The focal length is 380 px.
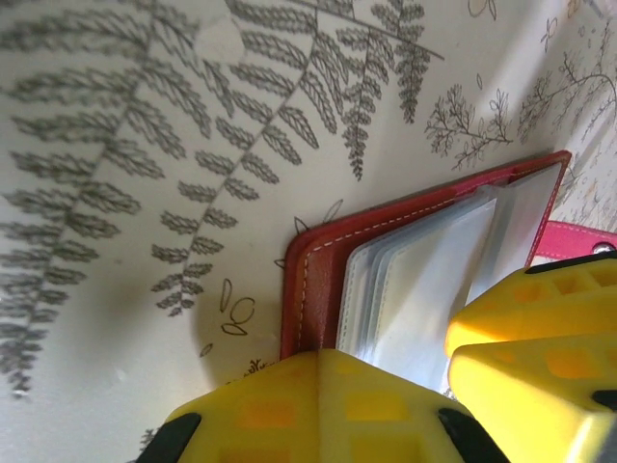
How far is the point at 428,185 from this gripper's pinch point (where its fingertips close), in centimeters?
5.7

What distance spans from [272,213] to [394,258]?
3.5 cm

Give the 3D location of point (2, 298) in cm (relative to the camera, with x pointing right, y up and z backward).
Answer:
(-3.7, -0.8, -4.5)

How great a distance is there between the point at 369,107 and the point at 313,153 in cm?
1.6

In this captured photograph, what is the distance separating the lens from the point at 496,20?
0.10 meters

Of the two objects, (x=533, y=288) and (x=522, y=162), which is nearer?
(x=533, y=288)

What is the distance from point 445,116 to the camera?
96 mm

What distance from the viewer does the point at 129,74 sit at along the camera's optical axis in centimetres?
4.5

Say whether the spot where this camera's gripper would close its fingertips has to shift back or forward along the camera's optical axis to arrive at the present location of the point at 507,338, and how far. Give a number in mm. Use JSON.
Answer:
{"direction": "forward", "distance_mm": 25}

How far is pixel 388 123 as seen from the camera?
82 mm

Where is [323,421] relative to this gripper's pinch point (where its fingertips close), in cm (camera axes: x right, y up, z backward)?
(0.0, 0.4, 3.3)

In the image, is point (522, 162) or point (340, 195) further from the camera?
point (522, 162)

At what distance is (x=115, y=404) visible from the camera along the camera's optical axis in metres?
0.06

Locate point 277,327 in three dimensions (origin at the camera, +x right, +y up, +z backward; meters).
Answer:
(-0.008, -0.021, -0.084)

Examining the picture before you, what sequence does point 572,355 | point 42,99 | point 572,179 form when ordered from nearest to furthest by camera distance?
point 42,99, point 572,355, point 572,179

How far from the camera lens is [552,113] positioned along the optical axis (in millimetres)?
151

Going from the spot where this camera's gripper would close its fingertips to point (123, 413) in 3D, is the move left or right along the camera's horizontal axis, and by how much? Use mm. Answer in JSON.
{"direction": "left", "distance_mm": 34}

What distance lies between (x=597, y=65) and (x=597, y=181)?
0.14 metres

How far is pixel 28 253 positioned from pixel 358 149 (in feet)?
0.19

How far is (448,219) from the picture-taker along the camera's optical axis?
0.11 m

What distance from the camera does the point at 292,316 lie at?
82 mm

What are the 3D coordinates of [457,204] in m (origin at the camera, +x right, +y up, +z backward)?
(0.044, 0.008, -0.114)

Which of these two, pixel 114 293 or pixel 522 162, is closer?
pixel 114 293

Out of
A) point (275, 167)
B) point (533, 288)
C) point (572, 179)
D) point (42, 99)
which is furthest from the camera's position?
point (572, 179)

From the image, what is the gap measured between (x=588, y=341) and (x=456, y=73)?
76 mm

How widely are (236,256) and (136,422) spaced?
0.115 feet

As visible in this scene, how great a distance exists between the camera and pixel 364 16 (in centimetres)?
6.6
